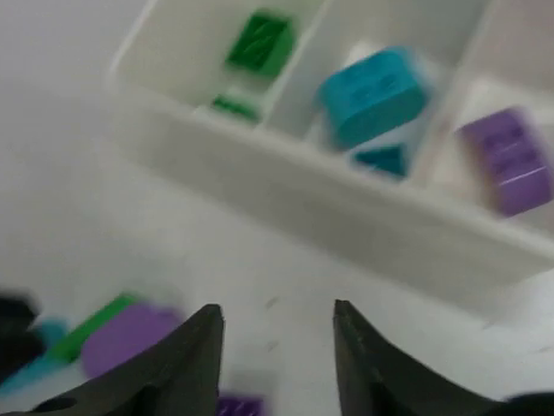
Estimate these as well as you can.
Prompt: If I nudge the small purple brick at <510, 148> away from the green brick at <263, 46>, which way does it travel in the photo, left or right?
Response: right

Prompt: Which way would a fan aimed from the green brick at <263, 46> at the small purple brick at <510, 148> push the air, right or left as seen by the camera?
Response: right

